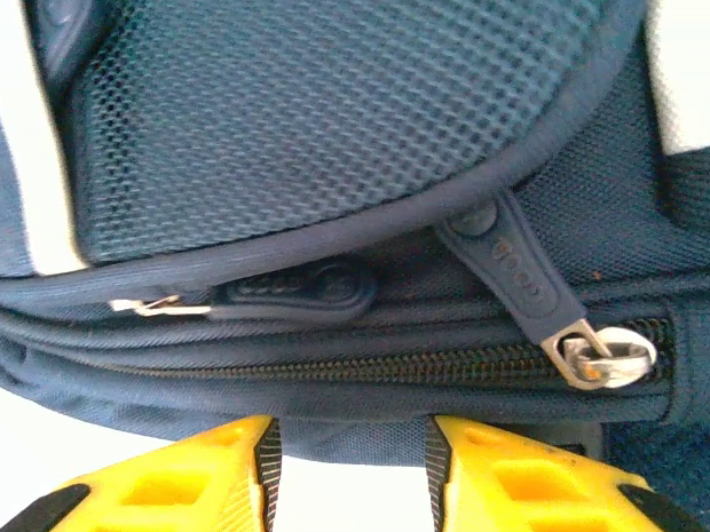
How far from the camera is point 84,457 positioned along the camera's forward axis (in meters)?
0.247

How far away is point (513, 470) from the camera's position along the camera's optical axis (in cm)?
7.0

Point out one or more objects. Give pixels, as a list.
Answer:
- metal slider (598, 360)
- blue mesh panel (329, 103)

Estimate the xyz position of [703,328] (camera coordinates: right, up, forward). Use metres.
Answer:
(0.061, -0.011, 0.078)

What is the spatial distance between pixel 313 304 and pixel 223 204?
24 millimetres

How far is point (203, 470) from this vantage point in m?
0.070

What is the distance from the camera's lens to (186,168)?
7.5 cm

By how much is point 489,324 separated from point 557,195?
0.085 ft

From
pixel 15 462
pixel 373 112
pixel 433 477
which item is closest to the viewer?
pixel 373 112

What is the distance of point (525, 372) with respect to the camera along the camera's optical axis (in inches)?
3.26

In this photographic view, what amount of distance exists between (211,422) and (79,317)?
38 mm

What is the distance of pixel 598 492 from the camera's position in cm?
6.1

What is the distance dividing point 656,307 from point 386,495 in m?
0.144

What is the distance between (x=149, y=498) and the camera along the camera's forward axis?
69 millimetres

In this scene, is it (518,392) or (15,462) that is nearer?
(518,392)

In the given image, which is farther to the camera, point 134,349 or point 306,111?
point 134,349

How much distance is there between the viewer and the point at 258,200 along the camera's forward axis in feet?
0.236

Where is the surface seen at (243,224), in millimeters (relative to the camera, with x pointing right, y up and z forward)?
(-18, 7, 72)
